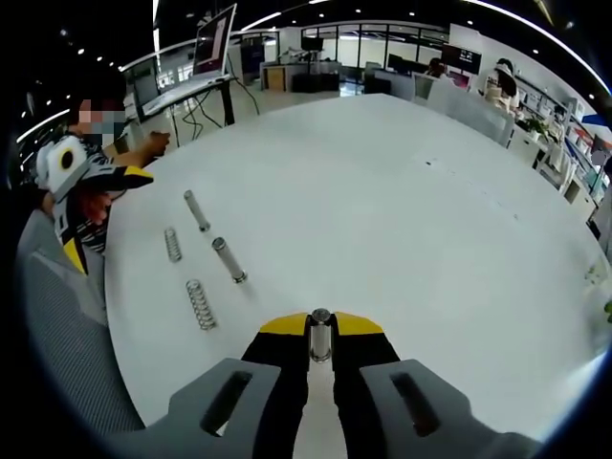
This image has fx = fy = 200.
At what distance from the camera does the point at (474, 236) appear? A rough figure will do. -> 224 mm.
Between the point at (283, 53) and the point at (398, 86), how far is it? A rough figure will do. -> 2886 mm.
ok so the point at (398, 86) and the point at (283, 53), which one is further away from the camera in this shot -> The point at (283, 53).
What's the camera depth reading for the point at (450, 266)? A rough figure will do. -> 195 mm.
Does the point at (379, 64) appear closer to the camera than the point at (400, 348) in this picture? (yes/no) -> No.
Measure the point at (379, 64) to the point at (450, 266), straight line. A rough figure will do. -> 5180 mm.
